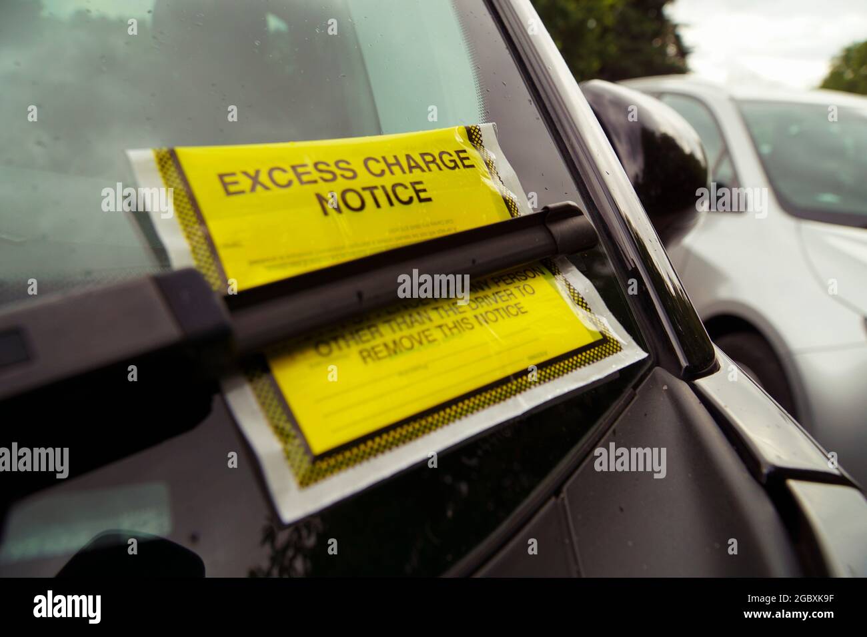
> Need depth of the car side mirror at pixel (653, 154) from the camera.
77.6 cm
